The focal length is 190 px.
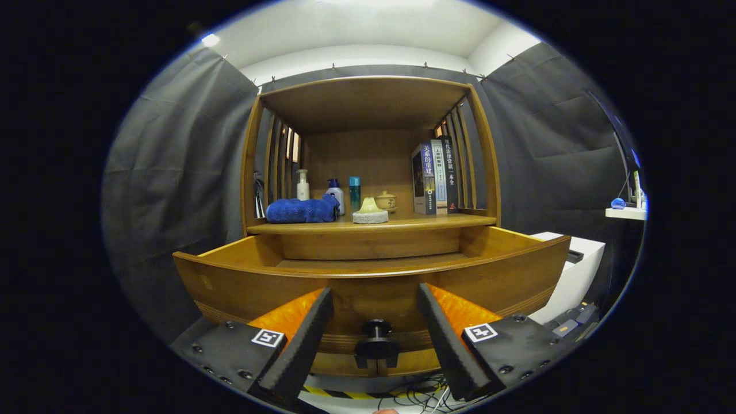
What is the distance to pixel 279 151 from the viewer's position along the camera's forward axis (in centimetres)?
51.9

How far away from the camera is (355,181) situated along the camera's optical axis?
64.1 centimetres

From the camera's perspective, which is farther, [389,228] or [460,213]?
[460,213]

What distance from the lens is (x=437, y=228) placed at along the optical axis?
1.181 feet

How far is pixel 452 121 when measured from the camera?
509 mm

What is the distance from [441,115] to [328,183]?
0.526 m

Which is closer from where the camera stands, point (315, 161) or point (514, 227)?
point (315, 161)

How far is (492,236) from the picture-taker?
1.137 ft

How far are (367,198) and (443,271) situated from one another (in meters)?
0.309

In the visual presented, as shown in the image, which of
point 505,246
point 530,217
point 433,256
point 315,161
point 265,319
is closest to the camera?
point 265,319

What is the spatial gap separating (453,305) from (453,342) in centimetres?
4.6

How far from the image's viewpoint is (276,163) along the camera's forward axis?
0.500 metres

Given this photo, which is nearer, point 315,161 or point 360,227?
point 360,227

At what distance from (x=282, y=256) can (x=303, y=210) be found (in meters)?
0.180

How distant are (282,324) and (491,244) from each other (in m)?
0.410

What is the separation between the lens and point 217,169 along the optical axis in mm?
787

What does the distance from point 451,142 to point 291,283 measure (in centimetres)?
61.2

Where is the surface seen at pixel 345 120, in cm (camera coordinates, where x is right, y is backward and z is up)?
(-10.0, -59.7, 39.0)

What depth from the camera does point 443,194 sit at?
1.804 ft

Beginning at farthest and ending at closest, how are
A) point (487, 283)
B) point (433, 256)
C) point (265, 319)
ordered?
point (433, 256), point (487, 283), point (265, 319)

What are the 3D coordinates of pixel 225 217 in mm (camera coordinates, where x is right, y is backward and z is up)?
(-869, -862, -16)

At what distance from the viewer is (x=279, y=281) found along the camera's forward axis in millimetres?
143

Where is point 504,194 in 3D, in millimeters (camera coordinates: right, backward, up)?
(1001, -1177, 176)
